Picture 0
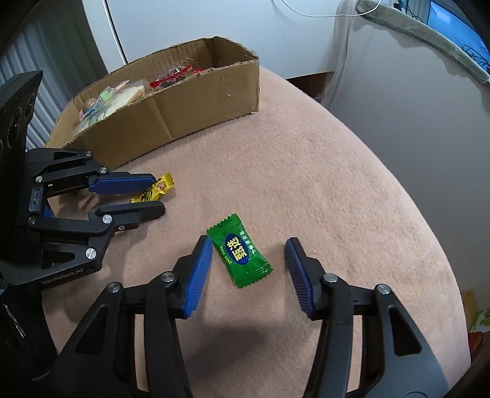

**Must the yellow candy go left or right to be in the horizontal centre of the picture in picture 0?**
right

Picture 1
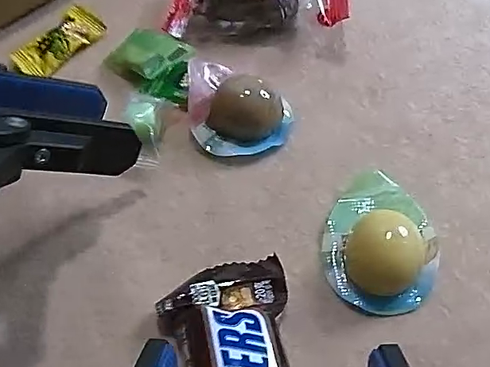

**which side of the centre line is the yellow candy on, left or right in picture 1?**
right

